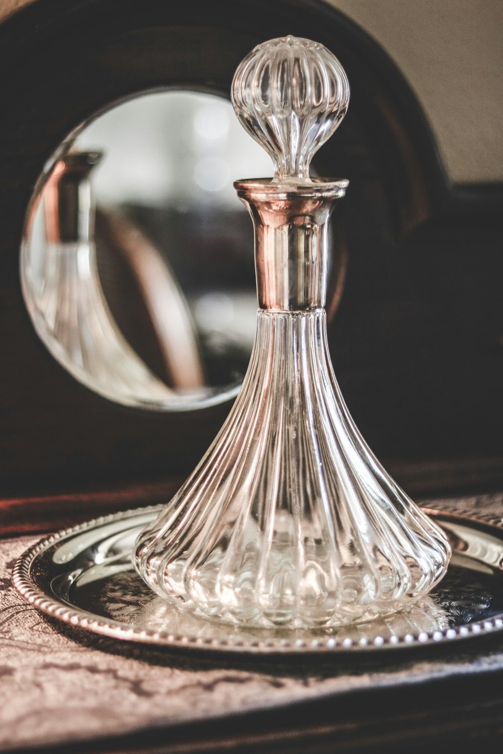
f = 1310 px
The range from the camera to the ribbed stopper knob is 66 cm.
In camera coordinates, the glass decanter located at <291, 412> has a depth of 69 cm.
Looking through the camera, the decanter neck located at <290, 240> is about 66 cm away.
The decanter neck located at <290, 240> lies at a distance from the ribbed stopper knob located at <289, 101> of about 7 cm.
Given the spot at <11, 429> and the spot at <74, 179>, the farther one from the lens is the spot at <74, 179>.
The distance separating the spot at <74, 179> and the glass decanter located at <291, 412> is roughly 39 cm.
